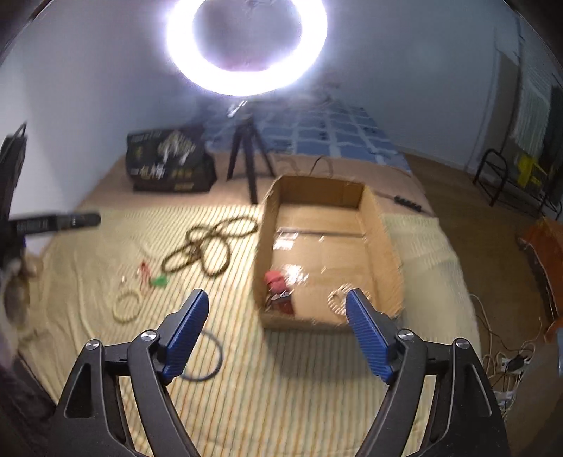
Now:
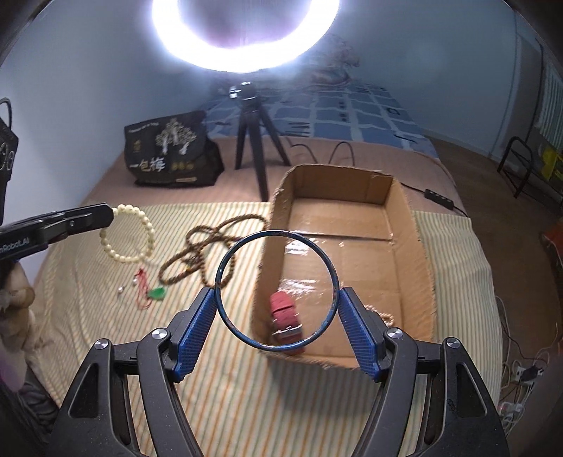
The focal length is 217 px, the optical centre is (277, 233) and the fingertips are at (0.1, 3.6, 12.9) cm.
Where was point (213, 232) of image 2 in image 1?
[211, 230]
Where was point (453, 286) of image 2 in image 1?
[421, 272]
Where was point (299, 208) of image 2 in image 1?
[285, 211]
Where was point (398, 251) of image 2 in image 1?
[370, 244]
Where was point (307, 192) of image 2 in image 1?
[292, 197]
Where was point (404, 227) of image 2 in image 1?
[374, 225]
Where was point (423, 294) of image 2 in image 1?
[393, 277]
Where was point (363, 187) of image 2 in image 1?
[339, 193]
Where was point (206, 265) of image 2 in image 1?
[205, 257]
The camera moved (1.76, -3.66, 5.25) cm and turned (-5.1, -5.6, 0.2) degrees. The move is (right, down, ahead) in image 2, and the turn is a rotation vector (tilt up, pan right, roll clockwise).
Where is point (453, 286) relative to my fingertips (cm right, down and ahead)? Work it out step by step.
In image 1: (421, 272)
Lens distortion: too large to triangulate
Estimated depth ≈ 22.3 cm
Right of the camera ≈ 24.9 cm
Down from the camera ≈ 7.5 cm
From the fingertips = (right, down, depth) - fingertips = (24.9, 7.5, 22.3) - (0.1, 3.6, 12.9) = (24.8, 3.9, 9.4) cm
Would the fingertips close on that exact spot? no
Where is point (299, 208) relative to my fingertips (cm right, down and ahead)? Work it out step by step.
In image 1: (285, 211)
Lens distortion: small
Without the rotation = (285, 211) rotated by (5.1, 5.6, -0.2) degrees = (307, 191)
Disparity in y = 191 - 208 = -17 px
Pixels from centre = 191 - 233 = -42 px
Depth = (focal length · move down - pixels from centre · move ahead) / disparity = (217 · (-3.66) - (-42) · 5.25) / (-17) = (-794.22 - (-220.5)) / (-17) = -573.72 / (-17) = 33.7 cm
Right of the camera ≈ 3.6 cm
Down from the camera ≈ -3.9 cm
From the fingertips = (right, down, depth) - fingertips = (3.6, -3.9, 33.7) - (0.1, 3.6, 12.9) = (3.5, -7.5, 20.8) cm
Would the fingertips close on that exact spot? no
